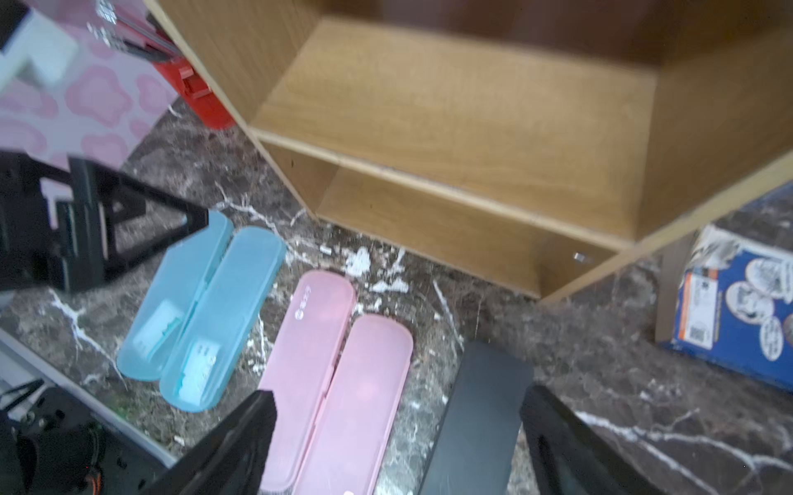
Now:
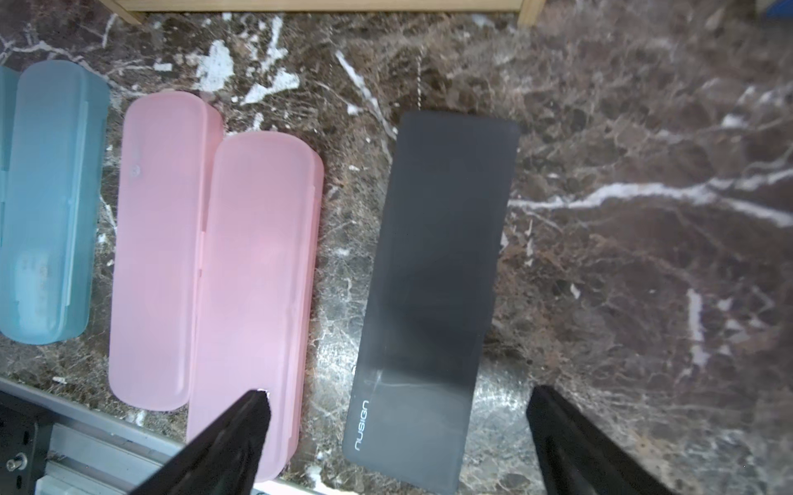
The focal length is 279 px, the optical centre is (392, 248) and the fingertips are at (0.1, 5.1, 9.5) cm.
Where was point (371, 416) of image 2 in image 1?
out of view
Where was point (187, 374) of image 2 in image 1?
[295, 466]
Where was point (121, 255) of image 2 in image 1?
[272, 365]
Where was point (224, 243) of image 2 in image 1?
[347, 380]
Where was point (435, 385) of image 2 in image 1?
out of view
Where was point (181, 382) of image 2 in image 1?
[289, 471]
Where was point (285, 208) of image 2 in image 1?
[391, 370]
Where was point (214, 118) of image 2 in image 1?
[353, 294]
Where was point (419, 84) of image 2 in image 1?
[478, 316]
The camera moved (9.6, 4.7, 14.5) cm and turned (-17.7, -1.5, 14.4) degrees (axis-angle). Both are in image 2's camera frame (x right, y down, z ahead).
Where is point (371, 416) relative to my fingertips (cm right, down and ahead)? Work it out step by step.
Match in image 1: out of view, so can't triangulate
Depth by eye ~ 16.0 cm
Right of the camera ~ -1.2 cm
Down from the camera ~ 9.0 cm
Offset = (right, down, depth) - fingertips = (-1.2, 9.0, 16.0) - (0.1, 5.1, 9.5) = (-1.3, 3.9, 6.5) cm
Between the fingers? no
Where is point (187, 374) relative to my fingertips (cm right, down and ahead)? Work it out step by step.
Match in image 1: (295, 466)
Lens distortion: small
With the camera's turn undone = (295, 466) rotated by (17.7, 1.5, -14.4) degrees = (356, 364)
Parallax in x = 356 - 187 = 169 px
Pixels from centre = 356 - 392 = -36 px
Depth = (focal length * move right - pixels from centre * move ahead) / parallax = (279 * 9.6 - (-36) * 14.5) / 169 = (2678.4 - (-522)) / 169 = 3200.4 / 169 = 18.9 cm
Right of the camera ~ -14.0 cm
Down from the camera ~ 8.0 cm
Offset = (right, down, depth) - fingertips = (-14.0, 8.0, 18.9) - (0.1, 5.1, 9.5) = (-14.1, 2.9, 9.4) cm
Between the fingers? no
